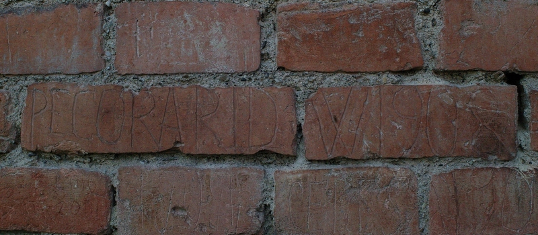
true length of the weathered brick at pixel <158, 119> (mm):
243
